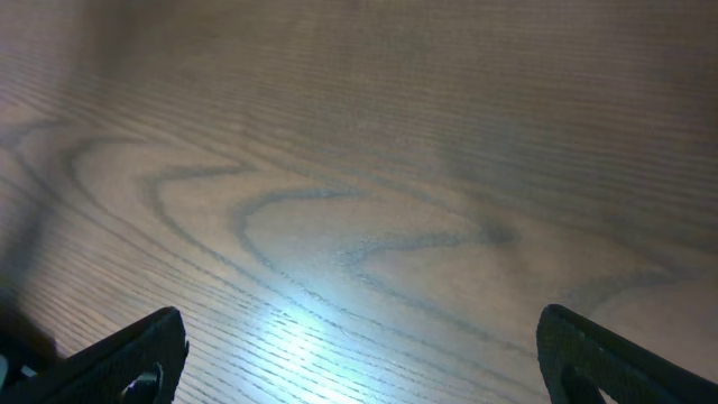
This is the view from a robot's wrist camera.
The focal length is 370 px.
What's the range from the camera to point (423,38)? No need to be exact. 26cm
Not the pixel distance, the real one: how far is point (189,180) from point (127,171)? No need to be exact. 7cm
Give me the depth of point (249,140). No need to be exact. 29cm
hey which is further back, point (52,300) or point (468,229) Point (52,300)
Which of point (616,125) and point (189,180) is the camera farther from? Point (189,180)
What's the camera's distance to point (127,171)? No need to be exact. 33cm
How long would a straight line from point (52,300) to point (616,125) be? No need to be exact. 47cm
